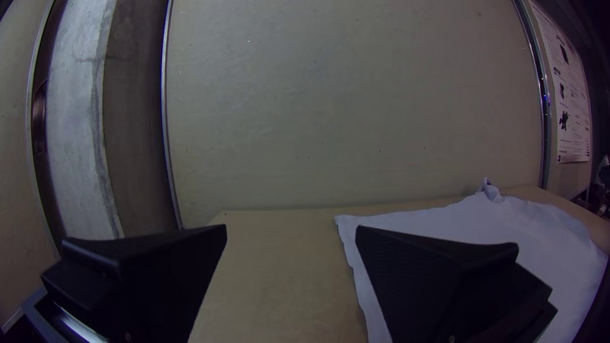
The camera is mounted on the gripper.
Is pixel (462, 213) in front of pixel (282, 69), as seen from the camera?

Yes.

camera to pixel (319, 173) distance pls
Report lengths in metres. No need to be exact.

I'd estimate 0.58m.

For this photo, is pixel (250, 15) or pixel (446, 235) closer to the camera?

I'd say pixel (446, 235).

How long would a straight line from pixel (250, 15) to pixel (462, 213) be, in metres? No need to be exact.

Around 0.76m, point to point.

Depth to pixel (442, 114), please. Report lengths in metres. No need to be exact.

0.51m from the camera.

Quick one: depth of pixel (365, 75), in metres? No need to be exact.

0.51m from the camera.

